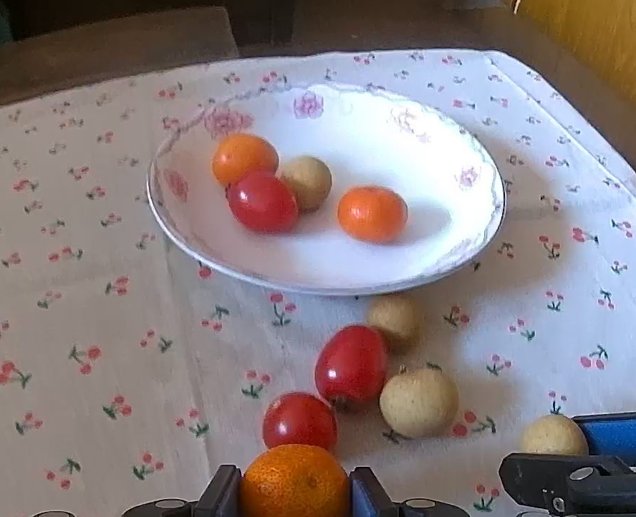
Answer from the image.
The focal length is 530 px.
Locate a white floral plate and estimate the distance from the camera (metres). Write "unknown" for anything that's not in the picture.

<445, 173>, 0.31 m

Measure how much further back the point at <299, 111> is relative to the point at <39, 331>. Give it in metres. Round it. Leave out the unit.

0.11

Estimate depth: the red cherry tomato located at <262, 201>. Give it in metres. Round it. Leave out the unit. Write "unknown" for anything that's not in the picture.

0.27

Give the pixel coordinates of a small orange. Write "unknown" for anything that's not in the picture.

<294, 499>

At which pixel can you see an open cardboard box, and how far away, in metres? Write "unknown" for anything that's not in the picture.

unknown

